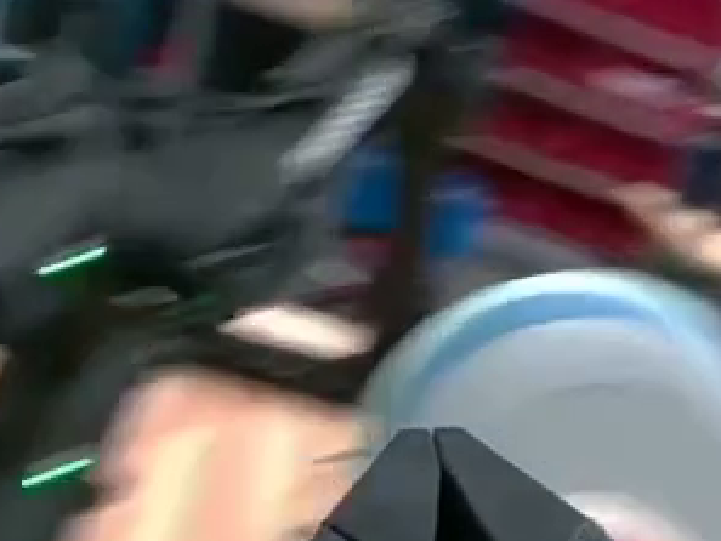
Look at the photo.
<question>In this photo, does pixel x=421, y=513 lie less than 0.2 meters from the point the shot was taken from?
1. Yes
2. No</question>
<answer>1.</answer>
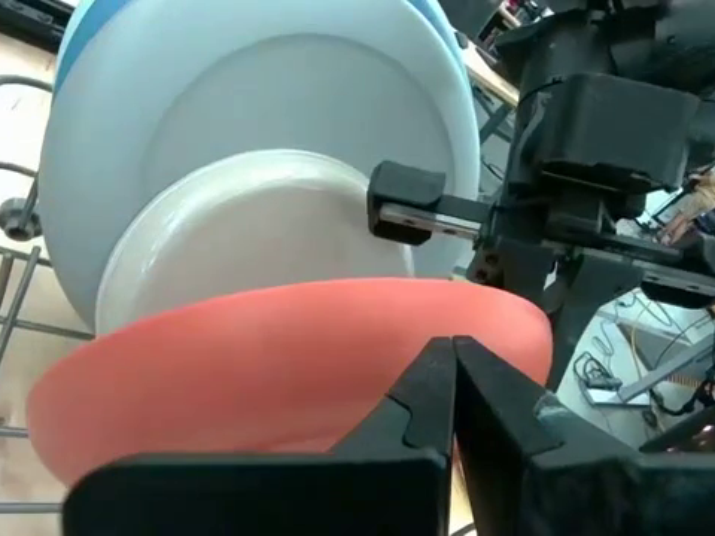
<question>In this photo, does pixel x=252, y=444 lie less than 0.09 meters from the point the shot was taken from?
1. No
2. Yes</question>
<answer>1.</answer>
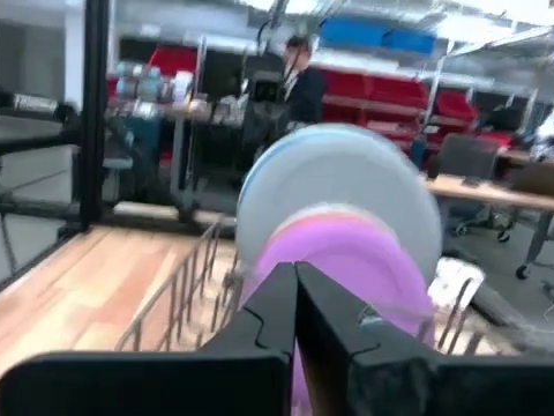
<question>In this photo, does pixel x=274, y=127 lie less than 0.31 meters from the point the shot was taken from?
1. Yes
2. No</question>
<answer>2.</answer>
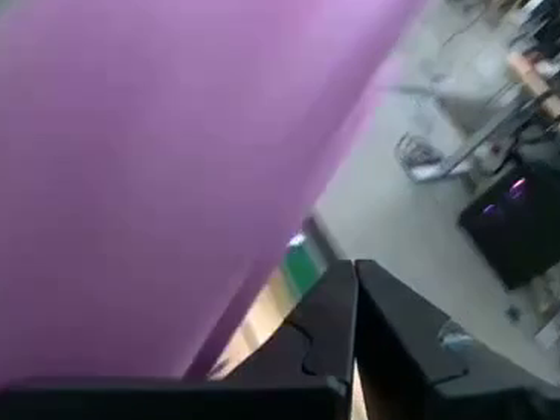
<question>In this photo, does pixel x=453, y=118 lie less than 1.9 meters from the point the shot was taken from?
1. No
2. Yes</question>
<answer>1.</answer>
